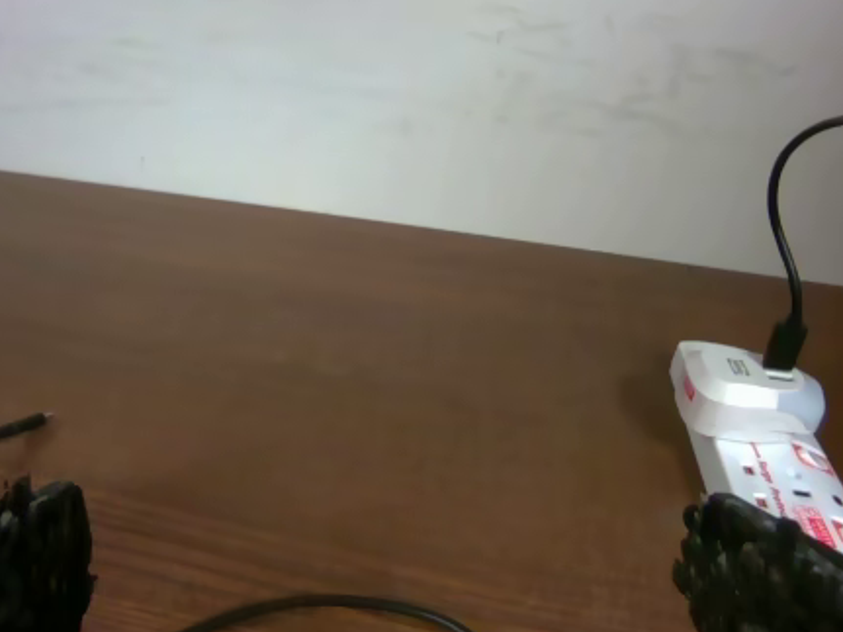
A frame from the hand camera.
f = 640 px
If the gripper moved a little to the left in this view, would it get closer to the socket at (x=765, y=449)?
no
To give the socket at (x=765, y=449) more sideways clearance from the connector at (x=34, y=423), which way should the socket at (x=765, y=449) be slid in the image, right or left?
right
